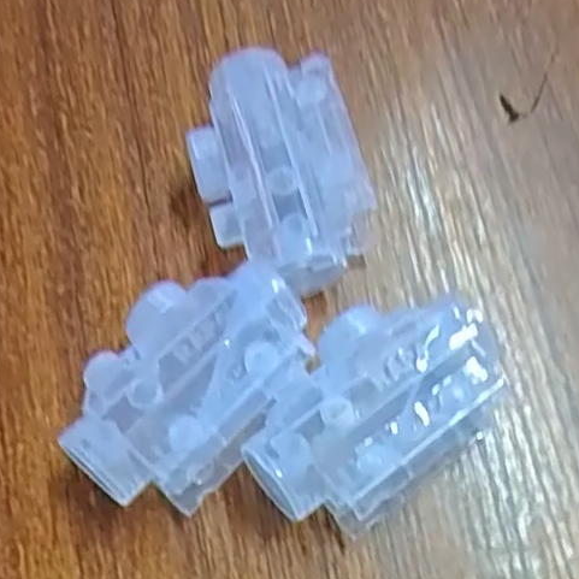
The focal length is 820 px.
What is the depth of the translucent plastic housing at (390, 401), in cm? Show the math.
Edges: (267, 495), (481, 315)
Physical span ≈ 7.3 cm
Span in pixels = sqrt((481 - 267)^2 + (495 - 315)^2) = 280 px
Depth = focal length * physical span / span in pixels = 820 * 7.3 / 280 = 21.4 cm
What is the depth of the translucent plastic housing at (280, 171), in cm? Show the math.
Edges: (239, 50), (319, 291)
Physical span ≈ 7.3 cm
Span in pixels = sqrt((319 - 239)^2 + (291 - 50)^2) = 254 px
Depth = focal length * physical span / span in pixels = 820 * 7.3 / 254 = 23.6 cm
